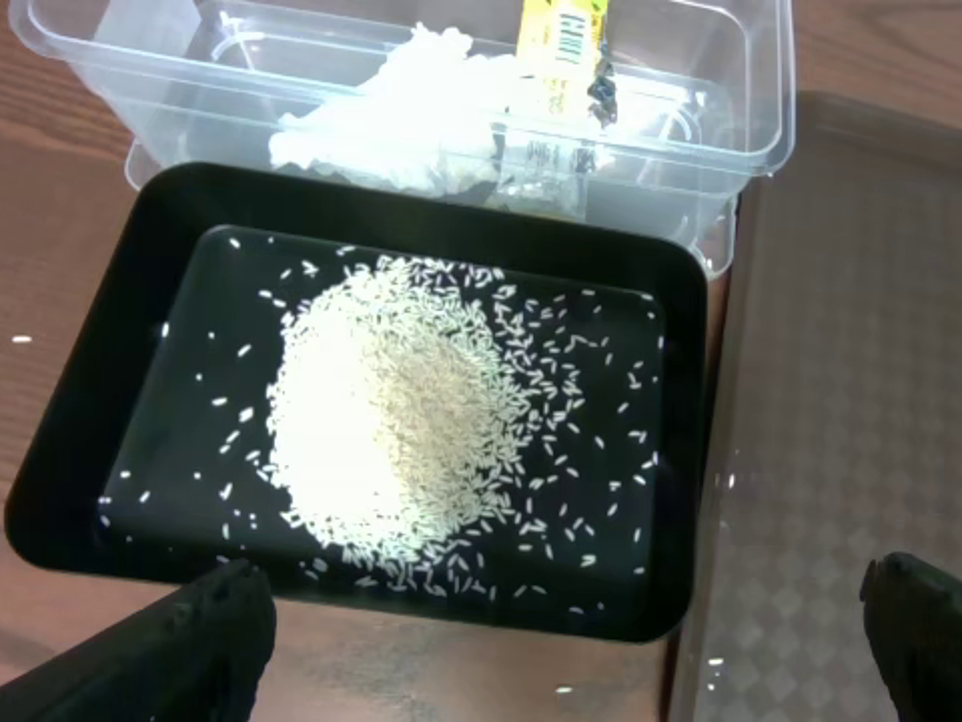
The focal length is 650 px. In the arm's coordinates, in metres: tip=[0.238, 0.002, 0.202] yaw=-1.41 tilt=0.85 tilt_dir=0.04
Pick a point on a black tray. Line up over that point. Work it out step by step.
Black tray: at (133, 422)
Where the gripper would land: (495, 613)
Error right in the picture: about -0.173 m
Error up in the picture: about 0.082 m
Picture right, in the arm's axes = (cos(yaw), sin(yaw)) = (cos(-1.41), sin(-1.41)) = (0.160, -0.987)
Picture up, in the arm's axes = (-sin(yaw), cos(yaw)) = (0.987, 0.160)
Move = error right * picture right + error up * picture up = -0.173 * (0.160, -0.987) + 0.082 * (0.987, 0.160) = (0.053, 0.184) m
Goal = tip + move = (0.238, 0.002) + (0.053, 0.184) = (0.291, 0.186) m
Length of the move = sqrt(0.053^2 + 0.184^2) = 0.191 m
Already lined up (within 0.02 m)? 0.191 >= 0.02, so no
